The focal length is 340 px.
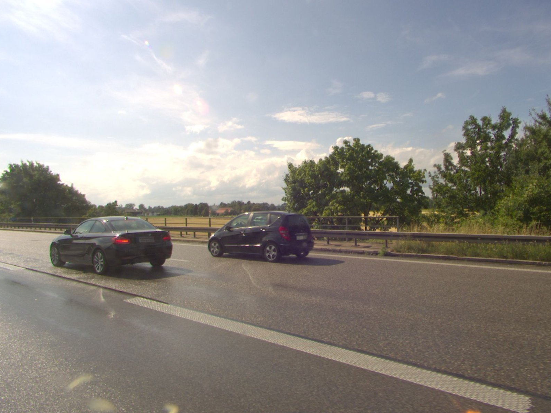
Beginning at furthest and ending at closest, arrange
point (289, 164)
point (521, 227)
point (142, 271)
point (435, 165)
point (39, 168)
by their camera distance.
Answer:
point (39, 168) > point (289, 164) > point (435, 165) > point (521, 227) > point (142, 271)

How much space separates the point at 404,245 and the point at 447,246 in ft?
4.74

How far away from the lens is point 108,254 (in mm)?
8635

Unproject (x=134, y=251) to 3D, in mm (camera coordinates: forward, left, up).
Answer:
(8364, 3401, -1058)

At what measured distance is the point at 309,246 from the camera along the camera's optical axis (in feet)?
33.6

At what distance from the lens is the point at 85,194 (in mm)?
55050

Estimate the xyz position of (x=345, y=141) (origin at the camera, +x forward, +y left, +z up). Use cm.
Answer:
(2226, -467, 413)

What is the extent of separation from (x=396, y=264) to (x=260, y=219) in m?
4.39

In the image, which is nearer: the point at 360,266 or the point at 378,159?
the point at 360,266

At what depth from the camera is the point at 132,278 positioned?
8113mm

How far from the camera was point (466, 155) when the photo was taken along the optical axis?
18.0 meters

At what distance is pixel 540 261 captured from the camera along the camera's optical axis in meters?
9.40

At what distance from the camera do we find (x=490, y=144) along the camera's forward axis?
18.2m

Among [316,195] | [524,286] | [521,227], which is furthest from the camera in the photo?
[316,195]

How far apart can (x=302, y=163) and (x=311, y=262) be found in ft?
53.9

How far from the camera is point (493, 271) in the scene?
832cm

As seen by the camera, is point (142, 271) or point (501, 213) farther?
point (501, 213)

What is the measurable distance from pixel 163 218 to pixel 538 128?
74.1 feet

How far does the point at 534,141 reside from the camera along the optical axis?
1499cm

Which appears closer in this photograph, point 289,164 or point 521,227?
point 521,227

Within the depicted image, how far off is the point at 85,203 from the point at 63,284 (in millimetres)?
52386

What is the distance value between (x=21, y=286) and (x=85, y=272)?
1763 mm

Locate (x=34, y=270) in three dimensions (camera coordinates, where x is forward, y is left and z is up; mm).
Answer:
(9598, 6563, -1689)
